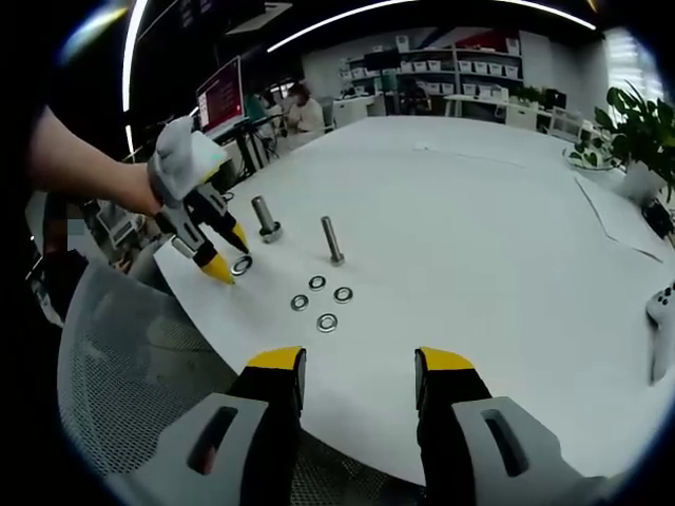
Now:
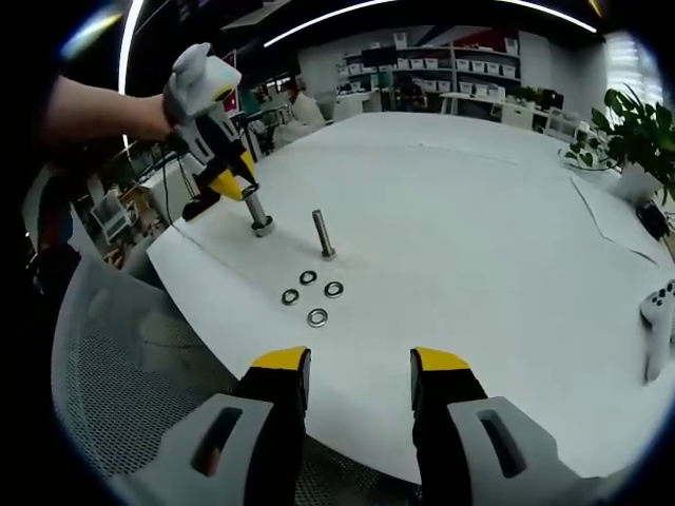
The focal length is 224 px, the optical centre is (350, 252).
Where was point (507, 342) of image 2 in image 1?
[513, 344]
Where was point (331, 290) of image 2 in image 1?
[340, 295]
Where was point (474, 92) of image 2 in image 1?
[477, 93]
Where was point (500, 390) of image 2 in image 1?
[504, 390]
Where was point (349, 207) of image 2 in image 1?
[356, 212]
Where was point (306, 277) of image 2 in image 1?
[315, 283]
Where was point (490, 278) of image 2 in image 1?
[497, 282]
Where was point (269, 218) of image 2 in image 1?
[277, 224]
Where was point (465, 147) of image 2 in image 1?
[470, 150]
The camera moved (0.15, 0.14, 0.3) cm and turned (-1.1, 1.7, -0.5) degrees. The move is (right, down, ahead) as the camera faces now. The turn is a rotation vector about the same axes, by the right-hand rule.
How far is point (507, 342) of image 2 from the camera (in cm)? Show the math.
Match in image 1: (513, 344)
Lens distortion: too large to triangulate
Depth by eye ≈ 14.3 cm
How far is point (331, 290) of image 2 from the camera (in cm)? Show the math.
Match in image 1: (340, 295)
Lens distortion: small
Without the rotation = (340, 295) rotated by (1.1, -1.7, 0.5) degrees = (333, 291)
Shift in x = 333 - 331 = 2 px, too small to triangulate
Depth by eye ≈ 22.0 cm
